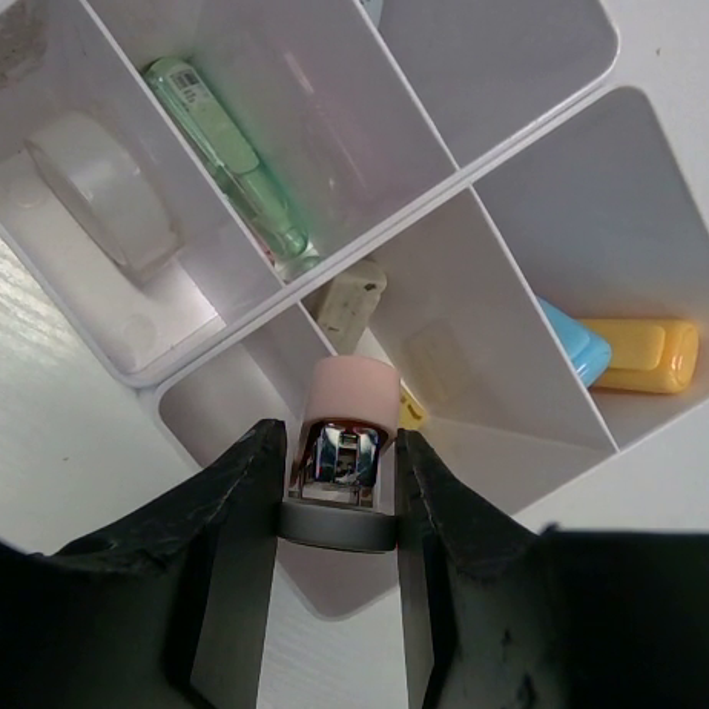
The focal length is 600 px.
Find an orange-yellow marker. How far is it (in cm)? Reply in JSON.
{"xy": [654, 352], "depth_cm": 18.4}
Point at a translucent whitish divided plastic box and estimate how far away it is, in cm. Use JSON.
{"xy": [425, 157], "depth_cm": 16.1}
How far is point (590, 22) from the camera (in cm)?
15.3
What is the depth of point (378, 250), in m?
0.213
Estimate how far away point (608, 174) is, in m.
0.177
